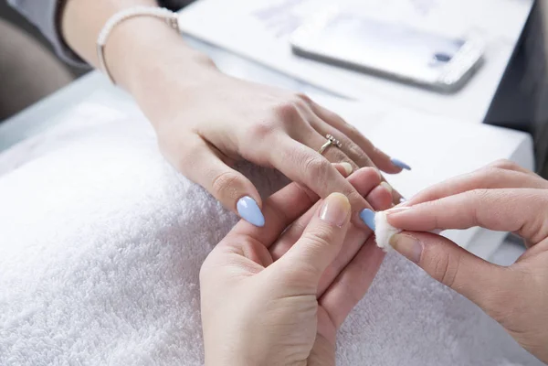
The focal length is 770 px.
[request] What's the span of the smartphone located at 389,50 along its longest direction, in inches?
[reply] That's around 5.1 in.
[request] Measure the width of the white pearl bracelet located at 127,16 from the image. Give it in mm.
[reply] 52 mm, roughly.
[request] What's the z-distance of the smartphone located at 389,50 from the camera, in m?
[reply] About 0.529 m.
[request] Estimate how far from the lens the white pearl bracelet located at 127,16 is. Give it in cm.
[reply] 50.4 cm or so.
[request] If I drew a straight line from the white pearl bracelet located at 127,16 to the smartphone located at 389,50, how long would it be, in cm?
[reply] About 17.9 cm.
